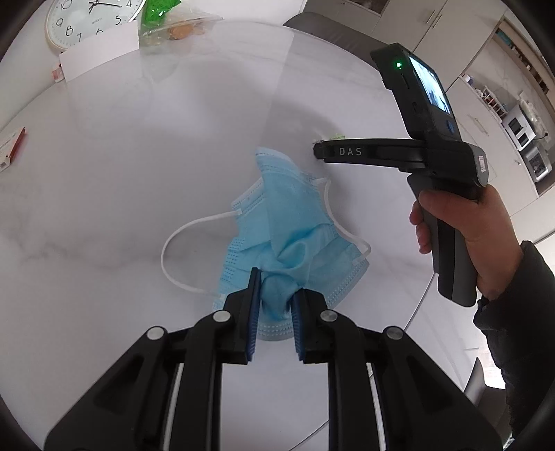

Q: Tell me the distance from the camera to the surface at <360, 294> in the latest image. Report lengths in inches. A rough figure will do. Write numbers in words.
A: Seven inches
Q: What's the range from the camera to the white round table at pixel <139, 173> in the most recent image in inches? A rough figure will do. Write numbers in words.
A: Seven inches
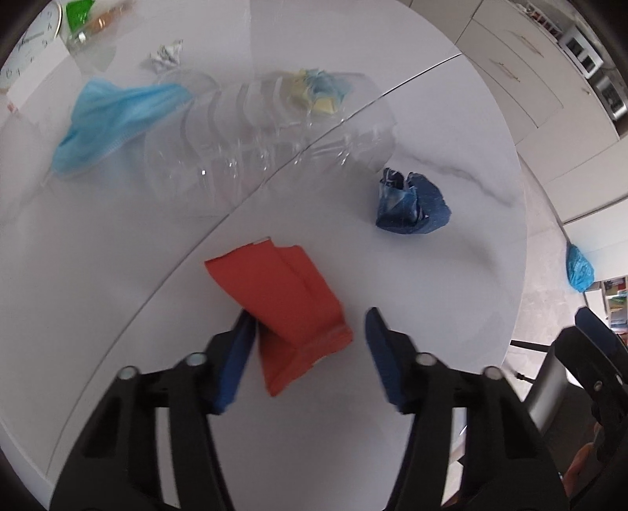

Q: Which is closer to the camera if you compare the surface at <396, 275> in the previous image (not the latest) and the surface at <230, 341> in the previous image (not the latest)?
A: The surface at <230, 341> in the previous image (not the latest)
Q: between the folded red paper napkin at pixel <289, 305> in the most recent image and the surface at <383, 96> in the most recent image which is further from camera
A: The surface at <383, 96> in the most recent image
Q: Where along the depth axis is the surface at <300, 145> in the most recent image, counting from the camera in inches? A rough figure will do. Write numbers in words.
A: Six inches
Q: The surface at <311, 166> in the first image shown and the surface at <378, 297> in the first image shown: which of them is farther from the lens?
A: The surface at <311, 166> in the first image shown
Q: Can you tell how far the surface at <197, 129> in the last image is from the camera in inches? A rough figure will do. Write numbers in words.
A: Six inches
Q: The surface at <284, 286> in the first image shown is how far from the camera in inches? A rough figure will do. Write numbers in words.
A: Four inches
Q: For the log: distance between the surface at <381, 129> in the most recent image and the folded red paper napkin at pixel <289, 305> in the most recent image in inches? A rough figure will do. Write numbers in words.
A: Six inches
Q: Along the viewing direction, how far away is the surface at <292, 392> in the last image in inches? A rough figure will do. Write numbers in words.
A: Five inches
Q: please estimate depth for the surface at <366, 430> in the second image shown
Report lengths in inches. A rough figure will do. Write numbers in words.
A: Five inches
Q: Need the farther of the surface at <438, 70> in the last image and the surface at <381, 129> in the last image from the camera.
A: The surface at <438, 70> in the last image
